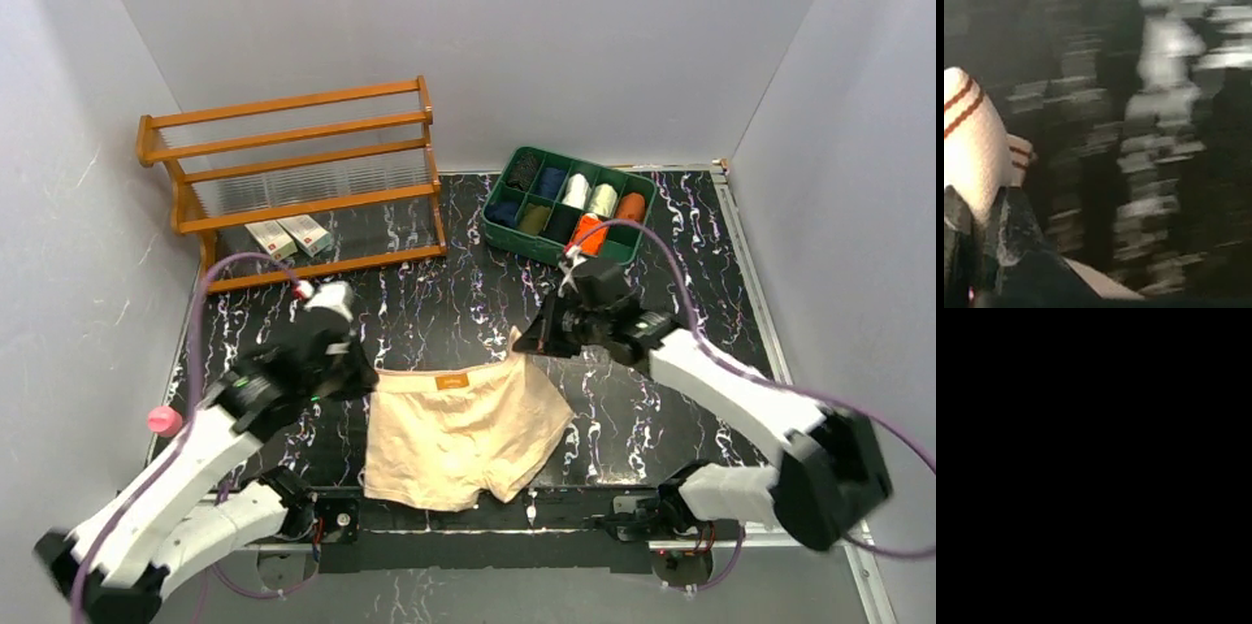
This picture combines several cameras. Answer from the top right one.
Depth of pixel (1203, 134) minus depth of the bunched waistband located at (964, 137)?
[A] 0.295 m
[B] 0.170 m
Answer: B
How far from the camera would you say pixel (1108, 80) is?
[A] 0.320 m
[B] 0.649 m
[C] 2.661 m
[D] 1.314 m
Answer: A
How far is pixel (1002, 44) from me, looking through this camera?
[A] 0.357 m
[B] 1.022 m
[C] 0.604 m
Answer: A
